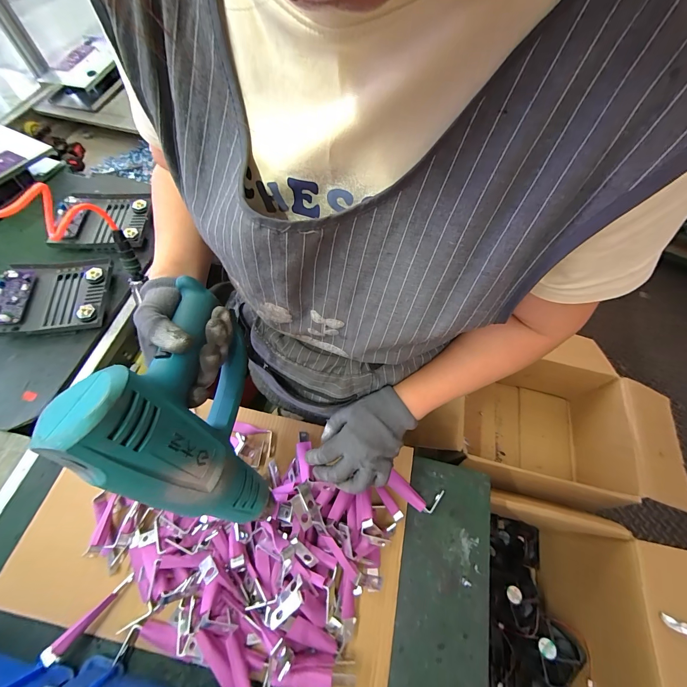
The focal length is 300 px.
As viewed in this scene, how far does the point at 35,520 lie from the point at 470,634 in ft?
2.010

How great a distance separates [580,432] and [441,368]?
71.6 centimetres

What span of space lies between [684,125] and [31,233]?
0.995 metres

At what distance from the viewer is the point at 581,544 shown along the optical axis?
0.668m

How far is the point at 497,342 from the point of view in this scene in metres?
0.342

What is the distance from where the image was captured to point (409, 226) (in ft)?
0.629

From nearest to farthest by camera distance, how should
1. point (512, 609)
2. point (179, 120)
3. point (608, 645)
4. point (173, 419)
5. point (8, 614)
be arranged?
point (179, 120)
point (173, 419)
point (8, 614)
point (608, 645)
point (512, 609)

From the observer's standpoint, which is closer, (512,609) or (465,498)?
(465,498)

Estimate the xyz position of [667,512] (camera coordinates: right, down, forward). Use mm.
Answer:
(1212, 633, 1133)

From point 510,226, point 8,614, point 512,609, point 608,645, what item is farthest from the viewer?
point 512,609

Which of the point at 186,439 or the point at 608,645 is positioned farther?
the point at 608,645

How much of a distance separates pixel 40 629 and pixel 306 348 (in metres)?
0.487

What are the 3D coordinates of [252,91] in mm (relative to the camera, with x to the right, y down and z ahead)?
(-54, -151, 181)

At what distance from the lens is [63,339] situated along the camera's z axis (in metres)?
0.537

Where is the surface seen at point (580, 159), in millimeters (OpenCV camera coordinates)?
(110, -85, 140)

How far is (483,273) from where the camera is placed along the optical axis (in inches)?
7.50

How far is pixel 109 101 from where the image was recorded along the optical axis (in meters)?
0.888

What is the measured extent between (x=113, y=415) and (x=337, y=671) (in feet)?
1.324

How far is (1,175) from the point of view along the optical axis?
25.31 inches

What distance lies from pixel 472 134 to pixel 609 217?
7.8cm

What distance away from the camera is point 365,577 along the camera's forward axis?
389mm

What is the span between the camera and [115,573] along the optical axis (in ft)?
1.314

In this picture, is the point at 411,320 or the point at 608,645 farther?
the point at 608,645
